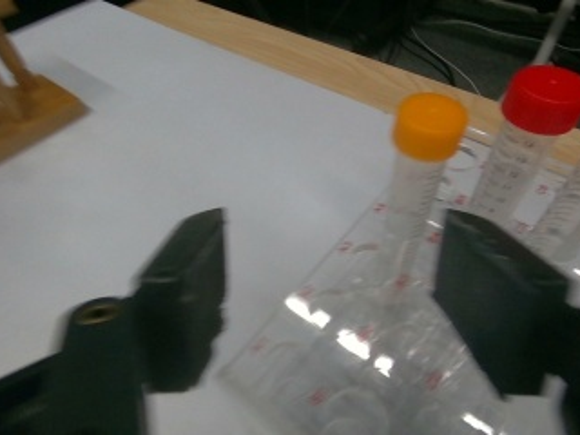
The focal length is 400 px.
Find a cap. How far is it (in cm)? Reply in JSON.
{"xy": [548, 95], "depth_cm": 10.9}
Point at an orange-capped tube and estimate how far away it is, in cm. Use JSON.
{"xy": [430, 122], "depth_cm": 11.3}
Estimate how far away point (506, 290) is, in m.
0.071
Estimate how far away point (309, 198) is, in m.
0.258
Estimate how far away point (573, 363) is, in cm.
6.2
